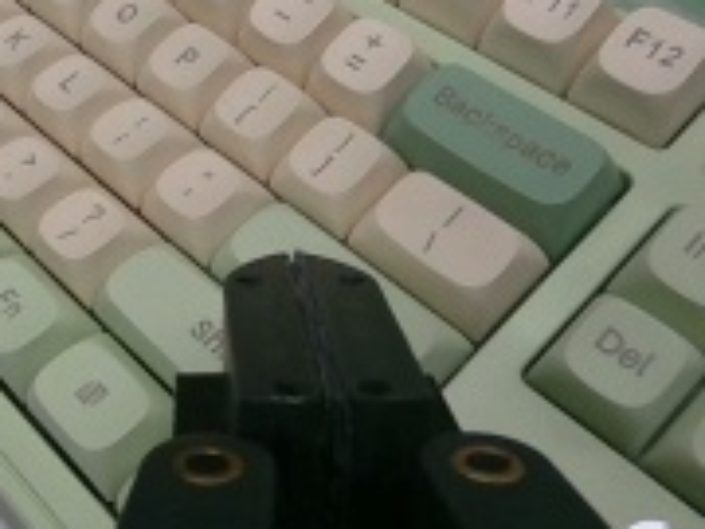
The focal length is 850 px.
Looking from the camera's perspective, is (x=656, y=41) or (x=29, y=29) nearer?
(x=656, y=41)

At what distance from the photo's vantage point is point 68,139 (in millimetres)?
156

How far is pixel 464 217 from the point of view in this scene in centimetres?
13.8

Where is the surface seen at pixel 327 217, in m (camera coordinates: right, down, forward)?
(-0.005, -0.008, 0.143)

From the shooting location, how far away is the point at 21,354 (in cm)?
13.0

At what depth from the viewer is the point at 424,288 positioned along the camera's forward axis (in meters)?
0.14

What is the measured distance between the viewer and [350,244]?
0.467 feet

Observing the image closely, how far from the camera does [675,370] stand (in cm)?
12.3

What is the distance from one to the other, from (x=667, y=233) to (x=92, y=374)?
8.8 cm

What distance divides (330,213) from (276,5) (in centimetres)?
4.6

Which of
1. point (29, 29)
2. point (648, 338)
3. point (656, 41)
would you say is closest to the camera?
point (648, 338)

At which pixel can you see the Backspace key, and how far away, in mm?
[503, 154], 141 mm

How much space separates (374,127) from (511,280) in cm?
3.8

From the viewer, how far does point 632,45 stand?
5.80 inches

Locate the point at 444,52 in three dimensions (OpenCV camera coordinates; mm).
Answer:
(16, -38, 159)

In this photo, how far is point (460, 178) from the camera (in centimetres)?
14.3

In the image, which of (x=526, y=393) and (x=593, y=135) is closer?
(x=526, y=393)
